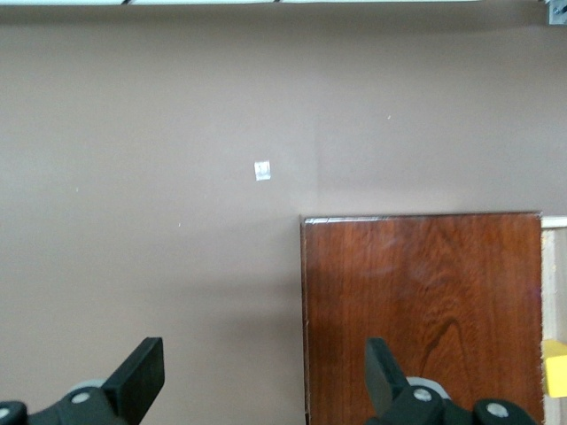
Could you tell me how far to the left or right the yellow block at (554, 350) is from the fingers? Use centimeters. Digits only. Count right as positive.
+34.5

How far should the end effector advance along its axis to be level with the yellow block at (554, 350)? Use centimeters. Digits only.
25.2

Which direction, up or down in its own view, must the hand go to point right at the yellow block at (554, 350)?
down

